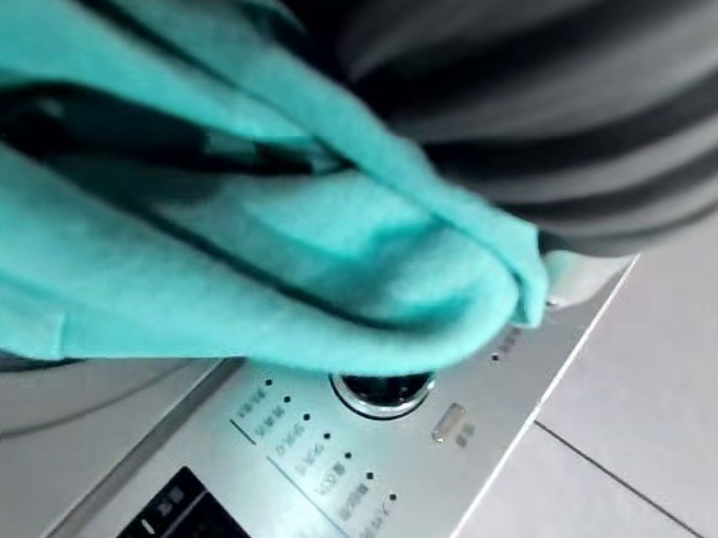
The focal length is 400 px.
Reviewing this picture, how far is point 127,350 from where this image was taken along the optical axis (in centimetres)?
8.0

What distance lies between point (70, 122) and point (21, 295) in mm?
34

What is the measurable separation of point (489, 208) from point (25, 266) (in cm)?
7.9

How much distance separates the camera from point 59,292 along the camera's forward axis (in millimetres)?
69

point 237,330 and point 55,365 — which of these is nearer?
point 237,330

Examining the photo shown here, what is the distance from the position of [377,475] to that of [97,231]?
0.126 metres

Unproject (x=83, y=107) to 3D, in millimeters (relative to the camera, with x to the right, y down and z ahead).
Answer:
(-51, -30, 74)

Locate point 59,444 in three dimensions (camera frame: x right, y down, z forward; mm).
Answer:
(-118, 69, 149)

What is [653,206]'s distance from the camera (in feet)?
0.199

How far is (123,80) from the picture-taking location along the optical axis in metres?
0.066

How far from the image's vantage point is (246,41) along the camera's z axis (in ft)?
0.199

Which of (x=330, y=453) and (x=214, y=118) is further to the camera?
(x=330, y=453)

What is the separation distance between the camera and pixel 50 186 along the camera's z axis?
6.5 centimetres

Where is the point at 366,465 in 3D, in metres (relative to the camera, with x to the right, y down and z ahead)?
(0.003, 0.075, 0.146)

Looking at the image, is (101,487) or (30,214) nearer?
(30,214)

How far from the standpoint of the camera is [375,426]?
6.14 inches

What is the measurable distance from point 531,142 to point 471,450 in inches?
5.30

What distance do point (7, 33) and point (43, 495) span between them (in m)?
0.155

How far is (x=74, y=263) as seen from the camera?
0.066m

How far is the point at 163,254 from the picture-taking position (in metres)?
0.068

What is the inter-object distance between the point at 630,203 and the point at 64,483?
0.191 metres
